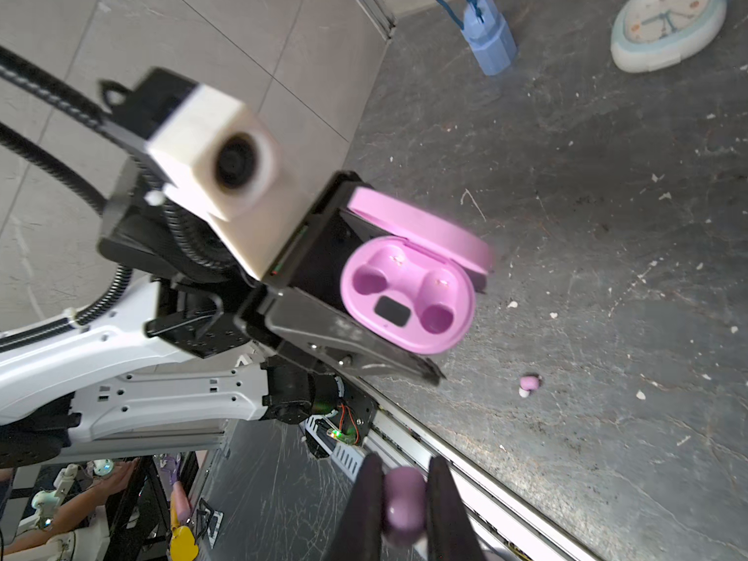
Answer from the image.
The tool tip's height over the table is 0.337 meters.
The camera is 0.422 meters above the table.
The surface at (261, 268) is 0.337 meters above the table.
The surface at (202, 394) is 0.233 meters above the table.
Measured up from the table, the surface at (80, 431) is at 0.324 meters.
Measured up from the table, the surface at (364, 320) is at 0.324 meters.
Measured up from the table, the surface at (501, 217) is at 0.000 meters.
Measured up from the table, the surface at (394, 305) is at 0.320 meters.
